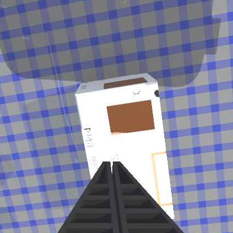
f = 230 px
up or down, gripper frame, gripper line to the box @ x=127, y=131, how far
up 4mm
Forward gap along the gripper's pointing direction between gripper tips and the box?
roughly 27mm
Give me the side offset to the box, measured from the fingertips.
right 11mm
